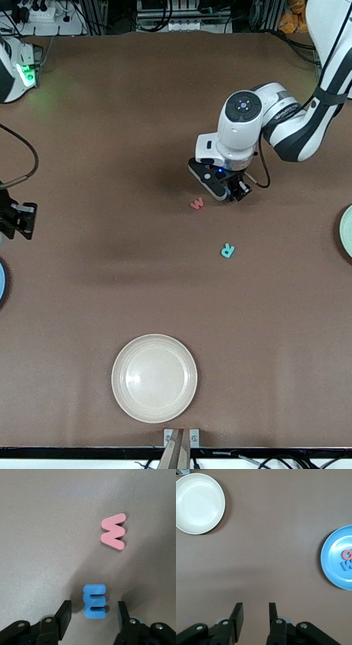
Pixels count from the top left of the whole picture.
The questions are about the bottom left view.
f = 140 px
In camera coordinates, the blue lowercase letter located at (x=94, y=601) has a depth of fifteen centimetres.
